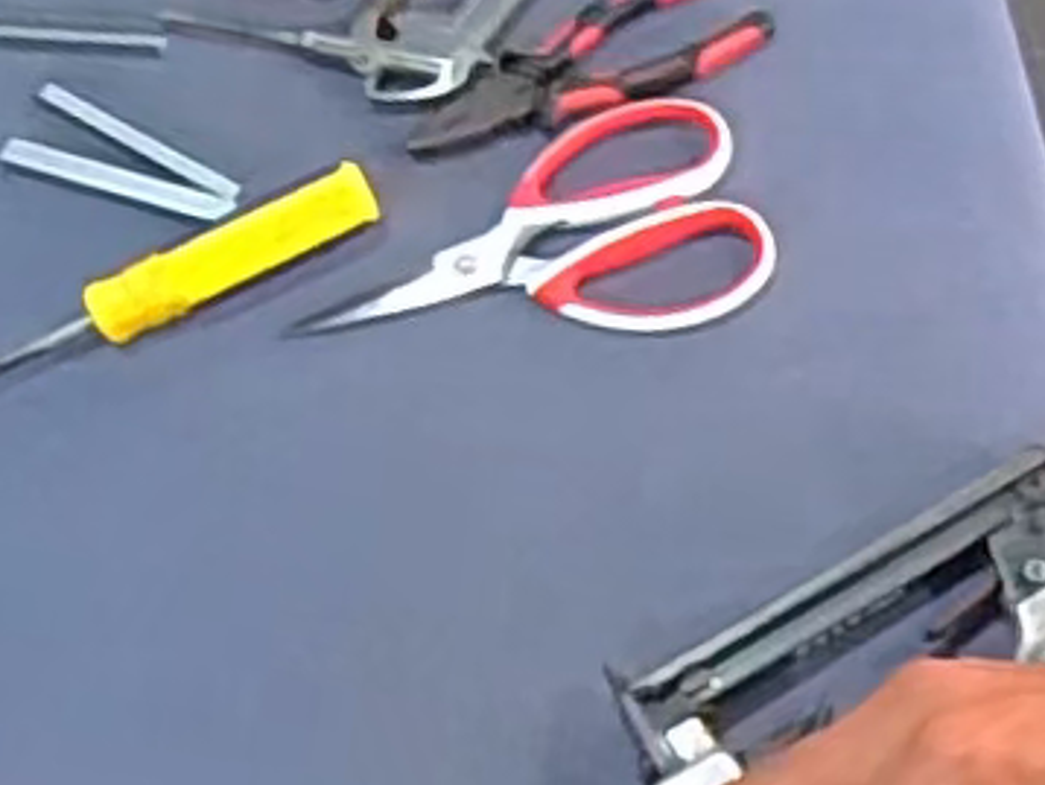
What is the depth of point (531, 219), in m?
0.64
